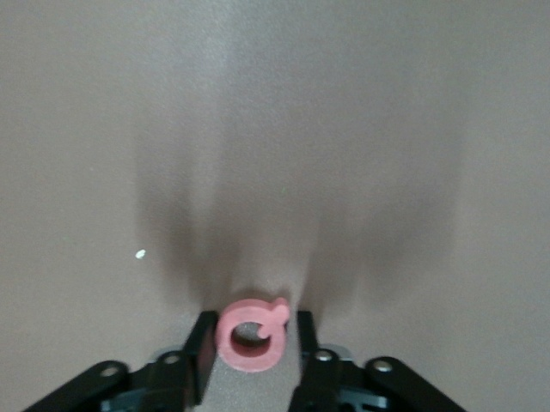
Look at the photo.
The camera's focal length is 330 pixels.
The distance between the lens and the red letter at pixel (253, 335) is 16.0 centimeters.
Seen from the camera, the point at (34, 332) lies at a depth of 16.3 centimeters.
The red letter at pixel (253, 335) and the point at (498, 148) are 14.1 centimeters apart.
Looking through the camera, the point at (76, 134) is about 14.6 centimeters away.
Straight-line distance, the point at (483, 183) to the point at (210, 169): 12.2 centimeters.
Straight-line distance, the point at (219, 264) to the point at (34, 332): 9.9 centimeters.
